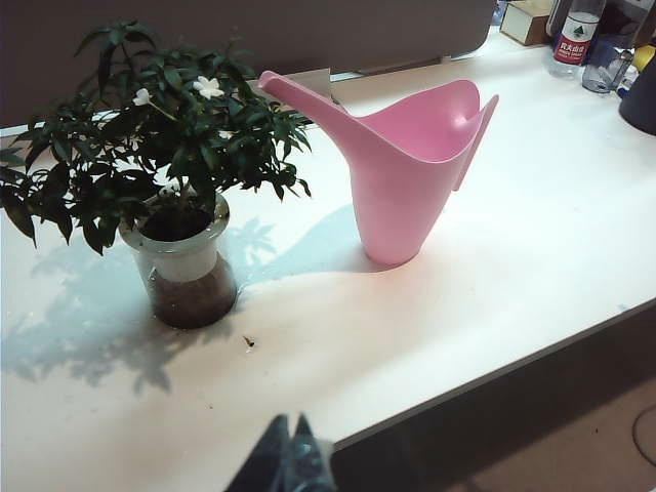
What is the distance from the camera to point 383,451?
1208mm

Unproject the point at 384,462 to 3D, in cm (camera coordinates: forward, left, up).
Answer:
(118.9, -12.2, -54.9)

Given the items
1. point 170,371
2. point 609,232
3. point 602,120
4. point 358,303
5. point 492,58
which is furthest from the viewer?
point 492,58

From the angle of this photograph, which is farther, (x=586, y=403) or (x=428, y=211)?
(x=586, y=403)

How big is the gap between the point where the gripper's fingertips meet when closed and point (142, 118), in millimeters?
330

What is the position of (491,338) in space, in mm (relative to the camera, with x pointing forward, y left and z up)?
(566, -188, -111)

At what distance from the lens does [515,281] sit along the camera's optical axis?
24.96 inches

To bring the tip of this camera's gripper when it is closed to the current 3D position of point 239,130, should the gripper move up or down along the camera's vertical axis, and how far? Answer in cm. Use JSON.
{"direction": "up", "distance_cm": 13.5}

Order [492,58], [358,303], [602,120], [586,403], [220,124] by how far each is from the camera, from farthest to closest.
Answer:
[586,403], [492,58], [602,120], [358,303], [220,124]

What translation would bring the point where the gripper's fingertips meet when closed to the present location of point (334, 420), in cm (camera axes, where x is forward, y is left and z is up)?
(39.0, -0.7, -14.3)

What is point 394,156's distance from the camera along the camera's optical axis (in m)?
0.465

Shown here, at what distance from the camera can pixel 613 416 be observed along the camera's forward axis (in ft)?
4.301

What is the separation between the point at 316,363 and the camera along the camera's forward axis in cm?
53.0

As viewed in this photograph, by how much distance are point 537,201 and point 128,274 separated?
2.055ft

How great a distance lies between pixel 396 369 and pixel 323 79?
0.641 meters

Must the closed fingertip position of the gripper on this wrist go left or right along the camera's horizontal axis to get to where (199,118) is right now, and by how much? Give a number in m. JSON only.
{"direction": "left", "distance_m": 0.096}

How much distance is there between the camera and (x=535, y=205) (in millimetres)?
751

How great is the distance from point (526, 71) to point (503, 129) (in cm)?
29.6

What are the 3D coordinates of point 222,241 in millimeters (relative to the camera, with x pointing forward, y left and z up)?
(551, 135, 7)

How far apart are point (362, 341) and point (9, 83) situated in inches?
26.75

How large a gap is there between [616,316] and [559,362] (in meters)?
0.920

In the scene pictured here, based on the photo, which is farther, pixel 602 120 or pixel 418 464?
pixel 418 464

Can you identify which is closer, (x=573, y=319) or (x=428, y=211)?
(x=428, y=211)

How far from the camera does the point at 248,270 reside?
0.623 meters

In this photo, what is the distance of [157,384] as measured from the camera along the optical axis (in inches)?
19.77

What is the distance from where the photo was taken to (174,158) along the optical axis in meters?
0.359

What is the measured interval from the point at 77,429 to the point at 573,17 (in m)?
1.155
